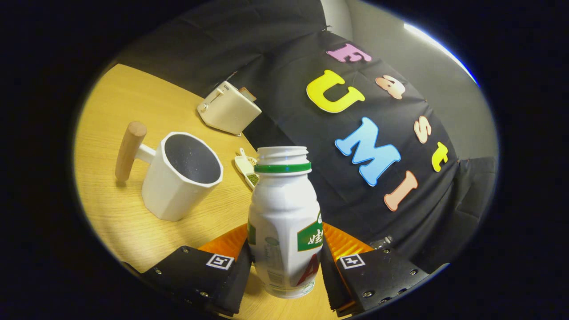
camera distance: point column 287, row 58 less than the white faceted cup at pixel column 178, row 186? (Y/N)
N
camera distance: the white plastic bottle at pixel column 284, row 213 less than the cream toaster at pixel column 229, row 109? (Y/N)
Y
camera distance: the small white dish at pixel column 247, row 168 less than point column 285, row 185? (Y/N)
N
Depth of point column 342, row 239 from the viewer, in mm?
99
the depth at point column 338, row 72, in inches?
24.8
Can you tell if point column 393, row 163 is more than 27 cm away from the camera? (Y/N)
Y
